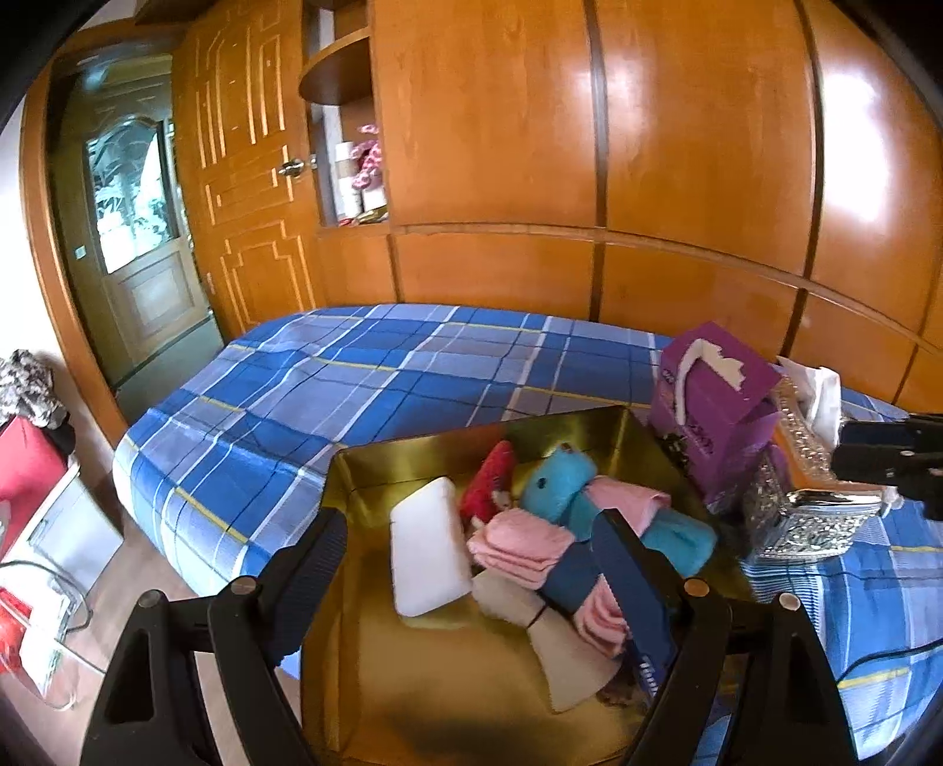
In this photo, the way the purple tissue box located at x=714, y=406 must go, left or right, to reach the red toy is left.
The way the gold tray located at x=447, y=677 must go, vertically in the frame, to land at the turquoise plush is up.
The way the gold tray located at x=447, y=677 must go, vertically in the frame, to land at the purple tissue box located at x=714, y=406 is up.
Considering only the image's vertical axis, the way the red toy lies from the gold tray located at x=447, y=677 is up.
